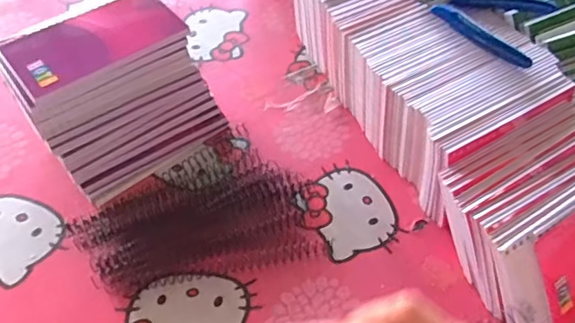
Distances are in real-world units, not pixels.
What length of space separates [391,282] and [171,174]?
0.201 m

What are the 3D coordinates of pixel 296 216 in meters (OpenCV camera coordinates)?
(0.009, 0.044, 0.438)

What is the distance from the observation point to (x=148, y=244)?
0.422 meters

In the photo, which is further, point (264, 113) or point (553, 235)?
point (264, 113)

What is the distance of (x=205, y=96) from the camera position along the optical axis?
1.603ft

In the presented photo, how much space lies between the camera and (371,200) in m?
0.448

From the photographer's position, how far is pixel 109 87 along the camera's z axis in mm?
450

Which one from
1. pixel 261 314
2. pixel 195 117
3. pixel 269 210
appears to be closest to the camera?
pixel 261 314

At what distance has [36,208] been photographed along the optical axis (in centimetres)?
45.5

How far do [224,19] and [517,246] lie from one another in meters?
0.383

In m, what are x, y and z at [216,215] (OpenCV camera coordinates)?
(-0.054, 0.043, 0.437)

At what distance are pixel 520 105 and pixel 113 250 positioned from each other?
0.322m

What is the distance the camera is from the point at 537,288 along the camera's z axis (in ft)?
1.185

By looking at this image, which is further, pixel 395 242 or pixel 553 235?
pixel 395 242

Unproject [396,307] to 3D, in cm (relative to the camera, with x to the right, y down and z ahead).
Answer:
(5.0, 6.6, 24.5)

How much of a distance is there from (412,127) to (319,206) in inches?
3.90

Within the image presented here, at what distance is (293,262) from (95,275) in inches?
5.58

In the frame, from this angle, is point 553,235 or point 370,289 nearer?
point 553,235

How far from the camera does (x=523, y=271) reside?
356 millimetres

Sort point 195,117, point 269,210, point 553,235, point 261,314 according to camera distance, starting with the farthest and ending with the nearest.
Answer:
point 195,117, point 269,210, point 261,314, point 553,235

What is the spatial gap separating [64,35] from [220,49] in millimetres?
151

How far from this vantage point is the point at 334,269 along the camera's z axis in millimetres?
411

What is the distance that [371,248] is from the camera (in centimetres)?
42.2
